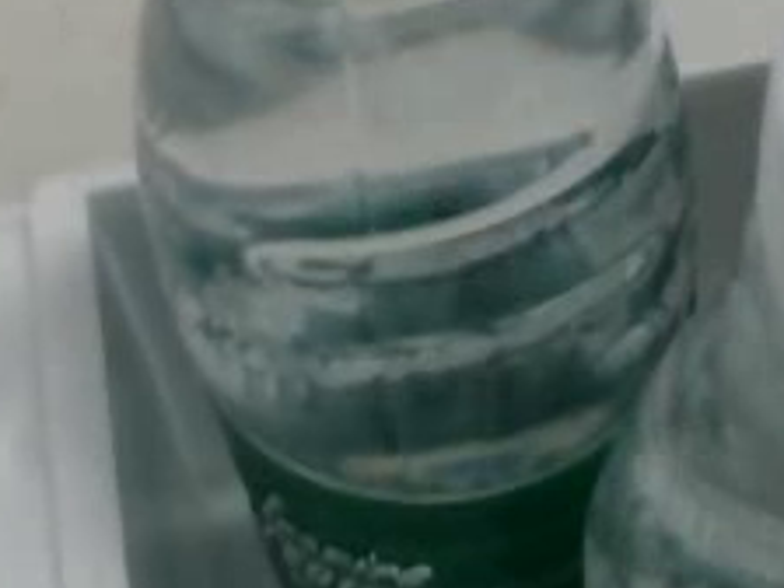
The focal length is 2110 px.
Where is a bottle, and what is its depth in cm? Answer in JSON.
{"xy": [411, 145], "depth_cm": 19.6}
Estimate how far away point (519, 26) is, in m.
0.19
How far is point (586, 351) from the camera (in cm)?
22.0
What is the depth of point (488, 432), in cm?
22.5
